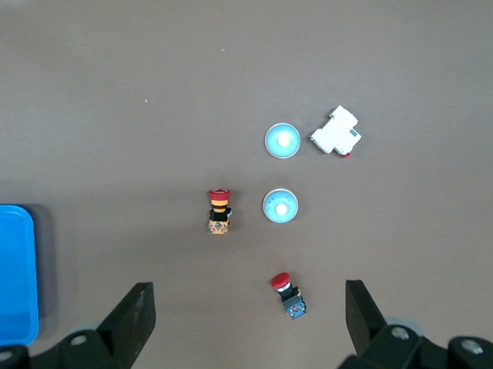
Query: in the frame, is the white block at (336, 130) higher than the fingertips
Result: Yes.
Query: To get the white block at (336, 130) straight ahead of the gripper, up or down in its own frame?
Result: In the gripper's own frame, the vertical direction toward the white block at (336, 130) is up.
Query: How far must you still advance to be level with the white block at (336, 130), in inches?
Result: 16.2 inches or so.
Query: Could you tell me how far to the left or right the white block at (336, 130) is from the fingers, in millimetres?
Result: For the white block at (336, 130): 127 millimetres to the right.
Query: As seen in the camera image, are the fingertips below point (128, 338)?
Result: No.
